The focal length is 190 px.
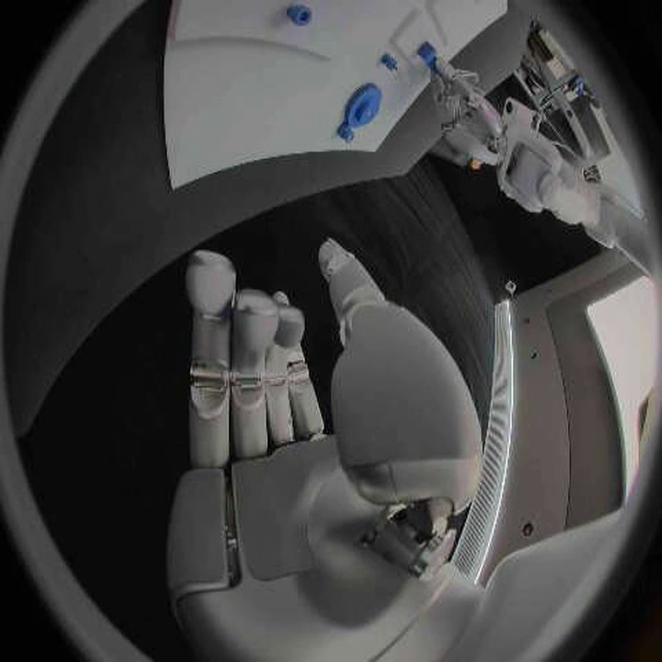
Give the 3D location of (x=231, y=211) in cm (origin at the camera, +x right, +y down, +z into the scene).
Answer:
(-13.4, -13.4, 22.3)

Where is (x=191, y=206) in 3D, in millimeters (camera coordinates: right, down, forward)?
(-154, -113, 161)

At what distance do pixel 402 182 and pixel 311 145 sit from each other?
4.822 feet

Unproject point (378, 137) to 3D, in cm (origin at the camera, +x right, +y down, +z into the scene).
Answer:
(10.5, -30.9, 28.8)

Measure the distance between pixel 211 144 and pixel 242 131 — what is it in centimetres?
3.1

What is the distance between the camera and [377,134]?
0.28m

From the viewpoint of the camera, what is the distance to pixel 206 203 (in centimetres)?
17.7

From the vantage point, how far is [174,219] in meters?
0.15

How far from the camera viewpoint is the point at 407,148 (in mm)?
419

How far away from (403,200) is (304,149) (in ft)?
4.41

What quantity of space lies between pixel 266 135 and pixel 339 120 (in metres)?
0.11

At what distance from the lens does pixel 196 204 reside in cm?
16.6

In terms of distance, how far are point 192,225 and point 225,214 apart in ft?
0.17

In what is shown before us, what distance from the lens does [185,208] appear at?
0.515 feet

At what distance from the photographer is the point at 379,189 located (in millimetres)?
1097

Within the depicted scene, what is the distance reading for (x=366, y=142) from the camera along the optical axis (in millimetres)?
284

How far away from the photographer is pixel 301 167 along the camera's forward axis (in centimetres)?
25.0
